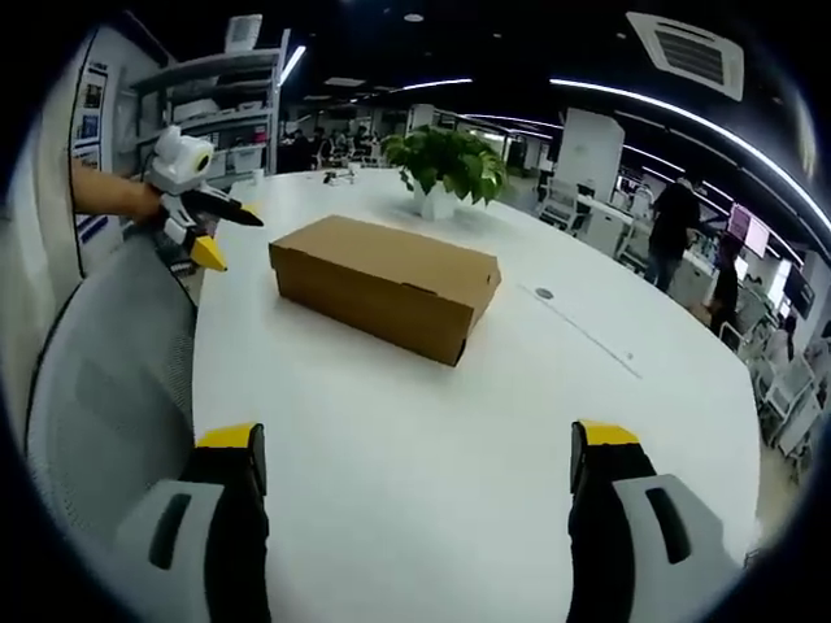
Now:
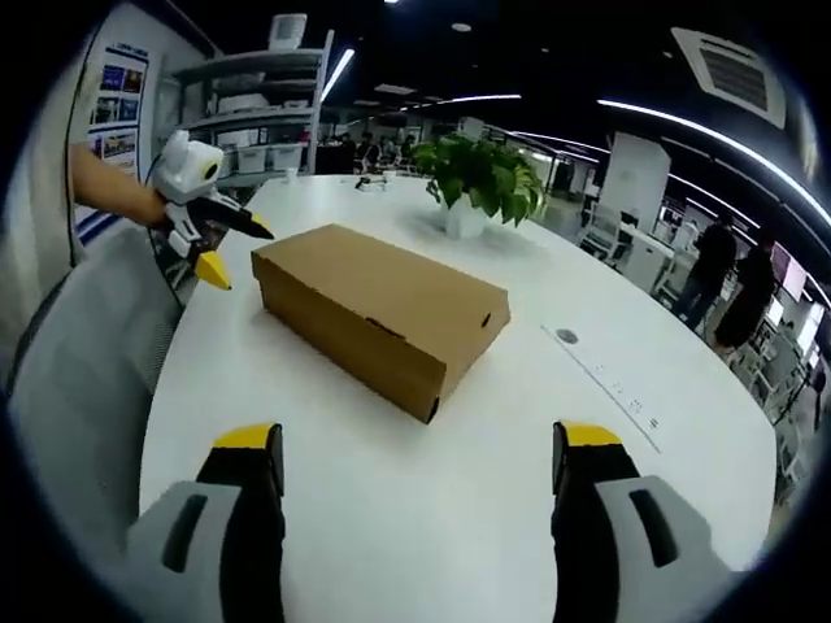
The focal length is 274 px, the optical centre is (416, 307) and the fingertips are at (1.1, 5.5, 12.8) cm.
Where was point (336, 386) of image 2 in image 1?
[365, 348]
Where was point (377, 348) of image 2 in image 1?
[406, 307]
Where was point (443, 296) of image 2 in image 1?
[451, 264]
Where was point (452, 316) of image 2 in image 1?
[464, 277]
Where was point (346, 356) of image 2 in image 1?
[370, 322]
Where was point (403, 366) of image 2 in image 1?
[431, 318]
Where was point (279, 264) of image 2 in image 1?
[304, 250]
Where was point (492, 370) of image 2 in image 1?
[492, 322]
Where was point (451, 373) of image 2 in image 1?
[473, 319]
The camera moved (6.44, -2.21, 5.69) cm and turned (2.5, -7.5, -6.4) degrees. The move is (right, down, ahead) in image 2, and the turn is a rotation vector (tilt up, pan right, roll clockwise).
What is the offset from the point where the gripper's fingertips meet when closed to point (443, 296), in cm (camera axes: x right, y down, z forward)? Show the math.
Match in image 1: (451, 264)
Lens distortion: small
With the camera's turn undone = (451, 264) rotated by (-2.5, 7.5, 6.4) degrees = (492, 281)
Shift in x = 492 − 443 = 49 px
Pixels from centre = 492 − 416 = 76 px
Depth = (focal length × move right − pixels from centre × move ahead) ÷ shift = (274 × 6.44 − 76 × 5.69) ÷ 49 = (1764.56 − 432.44) ÷ 49 = 1332.12 ÷ 49 = 27.2 cm
Right of the camera = (x − centre x) × depth ÷ focal length = (443 − 416) × 27.2 ÷ 274 = 2.7 cm
Down from the camera = (y − centre y) × depth ÷ focal length = (296 − 307) × 27.2 ÷ 274 = -1.1 cm
From the fingertips = (right, down, depth) − fingertips = (2.7, -1.1, 27.2) − (1.1, 5.5, 12.8) = (1.6, -6.6, 14.4) cm
Would closing now pinch that exact spot? no
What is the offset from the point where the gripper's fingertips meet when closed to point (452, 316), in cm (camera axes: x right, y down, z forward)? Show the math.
Match in image 1: (464, 277)
Lens distortion: small
With the camera's turn undone = (464, 277) rotated by (-2.5, 7.5, 6.4) degrees = (504, 296)
Shift in x = 504 − 452 = 52 px
Pixels from centre = 504 − 416 = 88 px
Depth = (focal length × move right − pixels from centre × move ahead) ÷ shift = (274 × 6.44 − 88 × 5.69) ÷ 52 = (1764.56 − 500.72) ÷ 52 = 1263.84 ÷ 52 = 24.3 cm
Right of the camera = (x − centre x) × depth ÷ focal length = (452 − 416) × 24.3 ÷ 274 = 3.2 cm
Down from the camera = (y − centre y) × depth ÷ focal length = (316 − 307) × 24.3 ÷ 274 = 0.8 cm
From the fingertips = (right, down, depth) − fingertips = (3.2, 0.8, 24.3) − (1.1, 5.5, 12.8) = (2.1, -4.7, 11.5) cm
Would closing now pinch that exact spot? no
